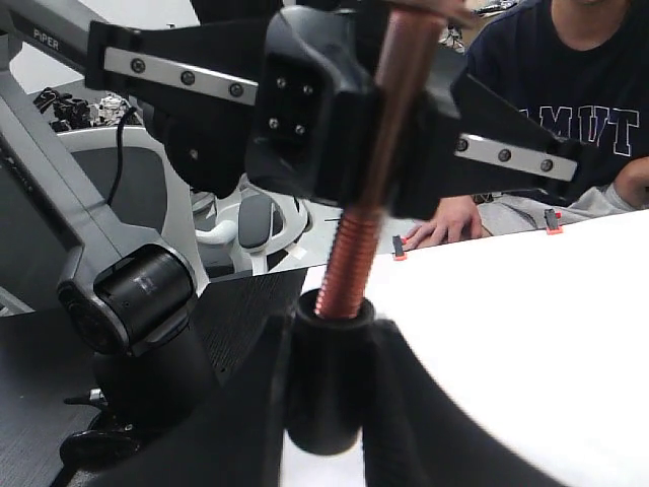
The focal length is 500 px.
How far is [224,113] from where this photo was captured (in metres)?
0.157

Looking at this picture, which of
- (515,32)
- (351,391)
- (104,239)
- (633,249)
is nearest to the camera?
(351,391)

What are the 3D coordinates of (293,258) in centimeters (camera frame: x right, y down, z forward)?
(-12.2, 11.7, 162.8)

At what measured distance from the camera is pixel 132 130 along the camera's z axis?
0.827 metres

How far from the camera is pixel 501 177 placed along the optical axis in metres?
0.166

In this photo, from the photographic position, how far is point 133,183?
0.860 m

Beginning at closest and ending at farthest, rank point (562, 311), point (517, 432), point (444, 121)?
point (444, 121) → point (517, 432) → point (562, 311)

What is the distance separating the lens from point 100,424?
484 millimetres

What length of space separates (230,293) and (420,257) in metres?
0.267

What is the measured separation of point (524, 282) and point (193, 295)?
0.349 metres

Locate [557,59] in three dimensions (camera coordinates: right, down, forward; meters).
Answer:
(0.375, -0.270, 0.829)

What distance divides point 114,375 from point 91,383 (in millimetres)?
177

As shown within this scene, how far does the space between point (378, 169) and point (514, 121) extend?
9.3 cm

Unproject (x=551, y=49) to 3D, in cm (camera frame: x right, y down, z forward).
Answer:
(36.3, -28.6, 82.7)

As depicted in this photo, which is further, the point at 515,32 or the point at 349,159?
the point at 515,32

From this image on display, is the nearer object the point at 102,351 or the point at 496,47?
the point at 102,351

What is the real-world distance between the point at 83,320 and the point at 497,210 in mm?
794

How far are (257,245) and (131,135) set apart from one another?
1.191 ft

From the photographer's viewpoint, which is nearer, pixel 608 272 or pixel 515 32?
pixel 608 272

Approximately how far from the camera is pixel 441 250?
2.161 ft

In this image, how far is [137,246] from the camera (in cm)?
45.0

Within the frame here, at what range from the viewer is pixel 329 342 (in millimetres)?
102

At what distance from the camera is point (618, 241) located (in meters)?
0.569
